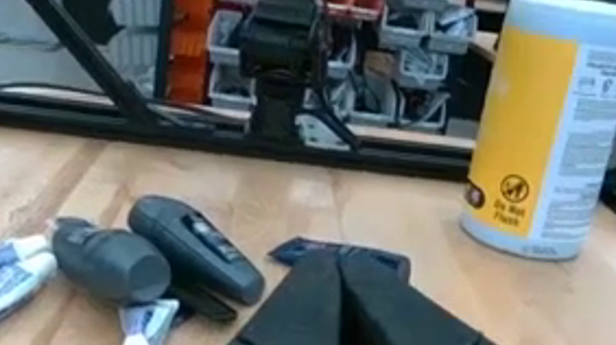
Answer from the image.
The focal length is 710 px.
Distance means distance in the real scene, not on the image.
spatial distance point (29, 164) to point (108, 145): 103 millimeters
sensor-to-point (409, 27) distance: 2292 millimeters
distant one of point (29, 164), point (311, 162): point (311, 162)
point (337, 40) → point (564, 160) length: 1791 millimeters
